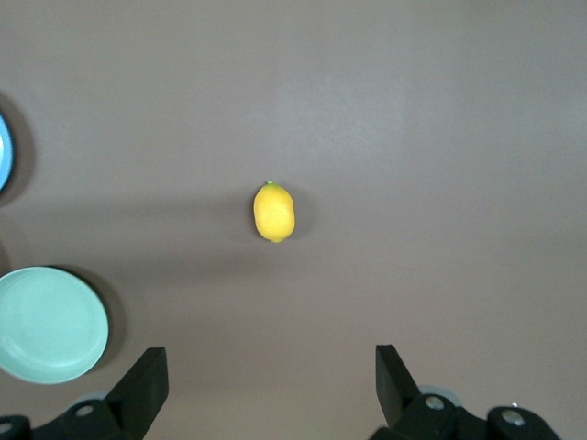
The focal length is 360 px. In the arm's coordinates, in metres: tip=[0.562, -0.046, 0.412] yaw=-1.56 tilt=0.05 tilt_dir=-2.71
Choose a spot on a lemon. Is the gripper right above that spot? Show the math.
Lemon: at (274, 212)
Going straight down, the gripper lands at: (280, 223)
Offset right in the picture: about -0.009 m
Offset up in the picture: about 0.016 m
Picture right, in the arm's axes = (cos(yaw), sin(yaw)) = (cos(-1.56), sin(-1.56)) = (0.011, -1.000)
Picture up, in the arm's axes = (-sin(yaw), cos(yaw)) = (1.000, 0.011)
Move = offset right * picture right + offset up * picture up = -0.009 * (0.011, -1.000) + 0.016 * (1.000, 0.011) = (0.016, 0.009) m
Goal = tip + move = (0.562, -0.046) + (0.016, 0.009) = (0.578, -0.037) m
Distance to move = sqrt(0.016^2 + 0.009^2) = 0.018 m
Lined up (within 0.02 m)? 0.018 < 0.02, so yes
